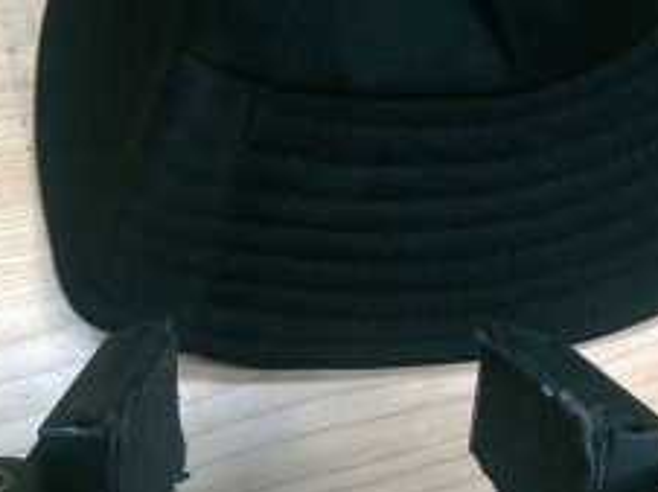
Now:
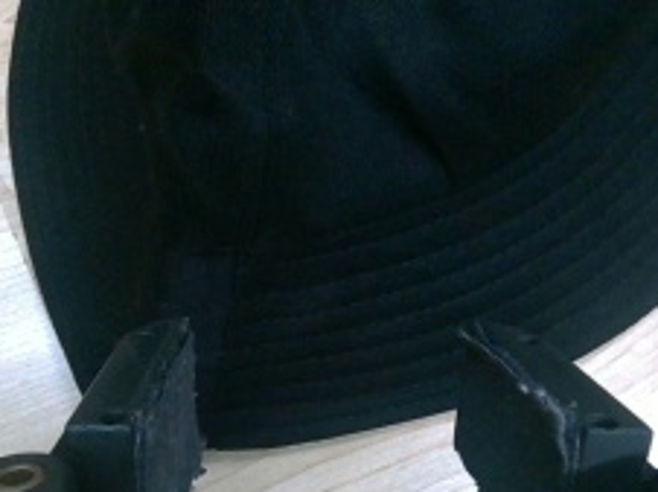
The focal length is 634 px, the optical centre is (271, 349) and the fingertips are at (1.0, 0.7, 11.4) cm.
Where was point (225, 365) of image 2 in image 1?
[224, 240]
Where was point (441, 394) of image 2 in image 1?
[467, 337]
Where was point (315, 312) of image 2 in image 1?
[337, 200]
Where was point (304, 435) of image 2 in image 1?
[304, 359]
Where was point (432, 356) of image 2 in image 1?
[462, 289]
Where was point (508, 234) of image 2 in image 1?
[564, 161]
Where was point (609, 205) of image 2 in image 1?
out of view
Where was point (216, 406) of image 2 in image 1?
[207, 301]
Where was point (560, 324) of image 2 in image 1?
[614, 281]
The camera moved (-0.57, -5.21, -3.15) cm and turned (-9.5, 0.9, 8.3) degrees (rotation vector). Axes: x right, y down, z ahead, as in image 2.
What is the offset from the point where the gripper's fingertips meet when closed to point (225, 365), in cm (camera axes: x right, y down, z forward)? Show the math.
In image 1: (224, 240)
Lens distortion: small
Without the rotation = (224, 240) rotated by (9.5, -0.9, -8.3) degrees = (188, 137)
Parallax in y = 137 - 365 = -228 px
Pixels from centre = 137 - 349 = -212 px
Depth = (focal length * move down - pixels from centre * move ahead) / parallax = (634 * (-5.21) - (-212) * (-3.15)) / (-228) = (-3303.14 - 667.8) / (-228) = -3970.94 / (-228) = 17.4 cm
Right of the camera = (x - centre x) * depth / focal length = (225 - 271) * 17.4 / 634 = -1.3 cm
Down from the camera = (y - centre y) * depth / focal length = (365 - 349) * 17.4 / 634 = 0.4 cm
Offset = (right, down, depth) - fingertips = (-1.3, 0.4, 17.4) - (1.0, 0.7, 11.4) = (-2.3, -0.3, 6.0) cm
Between the fingers? no
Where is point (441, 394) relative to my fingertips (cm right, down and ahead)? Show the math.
In image 1: (467, 337)
Lens distortion: small
Without the rotation = (467, 337) rotated by (9.5, -0.9, -8.3) degrees = (449, 203)
Parallax in y = 203 - 394 = -191 px
Pixels from centre = 203 - 349 = -146 px
Depth = (focal length * move down - pixels from centre * move ahead) / parallax = (634 * (-5.21) - (-146) * (-3.15)) / (-191) = (-3303.14 - 459.9) / (-191) = -3763.04 / (-191) = 19.7 cm
Right of the camera = (x - centre x) * depth / focal length = (441 - 271) * 19.7 / 634 = 5.3 cm
Down from the camera = (y - centre y) * depth / focal length = (394 - 349) * 19.7 / 634 = 1.4 cm
Offset = (right, down, depth) - fingertips = (5.3, 1.4, 19.7) - (1.0, 0.7, 11.4) = (4.3, 0.7, 8.3) cm
Between the fingers? no
